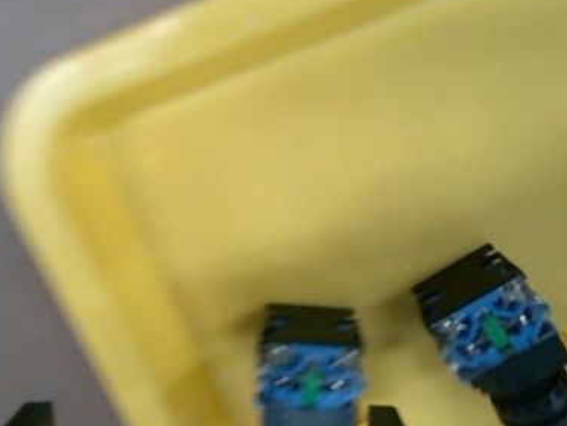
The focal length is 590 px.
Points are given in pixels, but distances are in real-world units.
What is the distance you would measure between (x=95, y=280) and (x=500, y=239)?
5.49 inches

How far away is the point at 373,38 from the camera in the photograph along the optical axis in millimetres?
187

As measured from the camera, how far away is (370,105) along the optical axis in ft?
0.64

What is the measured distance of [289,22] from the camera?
167 millimetres

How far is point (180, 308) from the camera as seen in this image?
0.709ft

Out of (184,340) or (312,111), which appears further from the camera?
(184,340)

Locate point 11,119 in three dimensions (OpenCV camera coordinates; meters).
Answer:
(-0.081, -0.028, 0.171)

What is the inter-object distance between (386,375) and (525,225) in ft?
0.25

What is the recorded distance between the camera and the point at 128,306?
19.8 centimetres

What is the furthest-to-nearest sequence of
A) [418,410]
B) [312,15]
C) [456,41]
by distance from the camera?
[418,410], [456,41], [312,15]

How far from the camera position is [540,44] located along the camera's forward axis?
0.618ft

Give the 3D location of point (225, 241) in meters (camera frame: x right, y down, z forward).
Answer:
(-0.021, 0.010, 0.209)

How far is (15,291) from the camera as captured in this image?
0.708ft

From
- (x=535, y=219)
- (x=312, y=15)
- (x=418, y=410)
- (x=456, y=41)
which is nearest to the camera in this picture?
(x=312, y=15)

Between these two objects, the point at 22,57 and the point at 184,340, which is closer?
the point at 22,57

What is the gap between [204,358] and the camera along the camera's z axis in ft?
0.73

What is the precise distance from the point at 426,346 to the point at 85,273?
0.13 m

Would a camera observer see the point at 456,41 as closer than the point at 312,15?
No

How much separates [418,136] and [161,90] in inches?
3.36

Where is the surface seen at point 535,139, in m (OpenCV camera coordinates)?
(0.083, -0.024, 0.198)

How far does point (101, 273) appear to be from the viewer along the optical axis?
19.0cm

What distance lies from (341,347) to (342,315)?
20 mm

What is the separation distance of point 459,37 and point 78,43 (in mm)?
122
